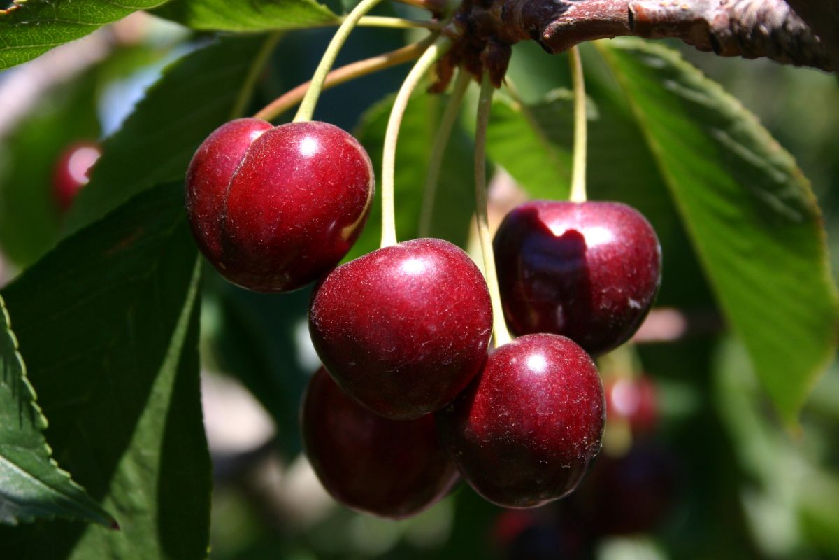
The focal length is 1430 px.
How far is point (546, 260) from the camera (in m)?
0.20
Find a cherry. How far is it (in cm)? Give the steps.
Position in the image: (277, 201)
Edge pixels: (189, 222), (373, 176)
Size in pixels = sqrt((373 - 189)**2 + (222 - 176)**2) = 190 px
Real size ~ 2.5 cm
Depth = focal length * real size / size in pixels = 1430 * 2.5 / 190 = 18.8 cm
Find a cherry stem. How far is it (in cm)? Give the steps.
Position in the image: (485, 211)
Edge pixels: (485, 72), (498, 344)
Size in pixels = sqrt((498 - 485)**2 + (344 - 72)**2) = 272 px
Real size ~ 3.9 cm
Depth = focal length * real size / size in pixels = 1430 * 3.9 / 272 = 20.5 cm
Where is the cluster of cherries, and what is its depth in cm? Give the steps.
Position in the image: (428, 320)
Edge pixels: (189, 176), (603, 430)
Size in pixels = sqrt((603 - 189)**2 + (430 - 176)**2) = 486 px
Real size ~ 6.3 cm
Depth = focal length * real size / size in pixels = 1430 * 6.3 / 486 = 18.5 cm
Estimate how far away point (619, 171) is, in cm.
27.8
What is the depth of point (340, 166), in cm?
18.6
